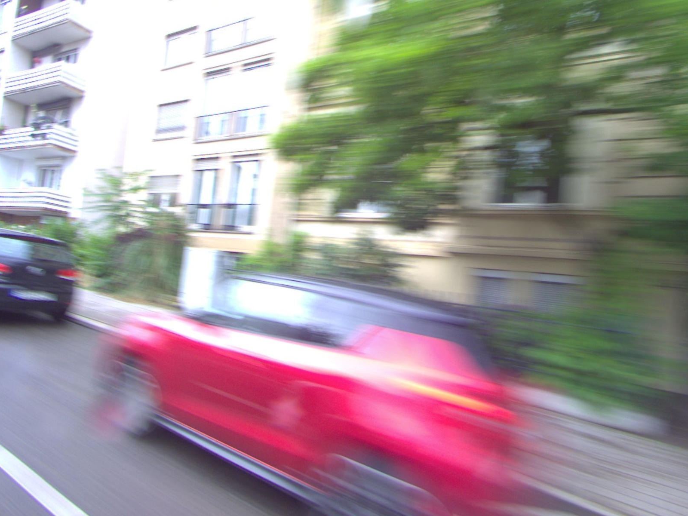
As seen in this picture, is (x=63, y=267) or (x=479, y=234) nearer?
(x=63, y=267)

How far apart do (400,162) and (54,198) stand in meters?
20.1

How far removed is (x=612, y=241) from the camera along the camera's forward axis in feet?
19.6

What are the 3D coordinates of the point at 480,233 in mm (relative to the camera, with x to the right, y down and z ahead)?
(2935, -511, 8989)

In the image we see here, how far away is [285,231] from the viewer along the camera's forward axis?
1310 centimetres

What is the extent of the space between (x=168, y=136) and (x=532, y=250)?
14.8m

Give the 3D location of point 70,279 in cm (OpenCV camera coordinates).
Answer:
(-474, 37, 770)

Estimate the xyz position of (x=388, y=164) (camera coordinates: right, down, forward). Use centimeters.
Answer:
(53, -108, 509)

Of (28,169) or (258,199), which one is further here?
(28,169)

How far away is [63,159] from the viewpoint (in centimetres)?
2107

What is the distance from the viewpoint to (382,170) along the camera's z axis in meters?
5.23

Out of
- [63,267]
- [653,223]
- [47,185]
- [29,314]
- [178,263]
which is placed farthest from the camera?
[47,185]

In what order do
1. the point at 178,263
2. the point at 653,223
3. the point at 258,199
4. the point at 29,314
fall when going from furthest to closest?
the point at 258,199 > the point at 178,263 > the point at 29,314 > the point at 653,223

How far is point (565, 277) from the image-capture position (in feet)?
26.1

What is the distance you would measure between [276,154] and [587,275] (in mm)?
4994

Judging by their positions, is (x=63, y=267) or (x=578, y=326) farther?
(x=63, y=267)

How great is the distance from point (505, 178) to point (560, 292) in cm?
347

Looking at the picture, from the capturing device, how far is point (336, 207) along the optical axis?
6642mm

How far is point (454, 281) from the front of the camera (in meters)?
9.10

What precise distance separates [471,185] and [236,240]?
721 centimetres

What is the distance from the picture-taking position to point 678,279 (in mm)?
7794

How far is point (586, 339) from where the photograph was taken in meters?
5.71

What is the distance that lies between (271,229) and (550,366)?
8.81m
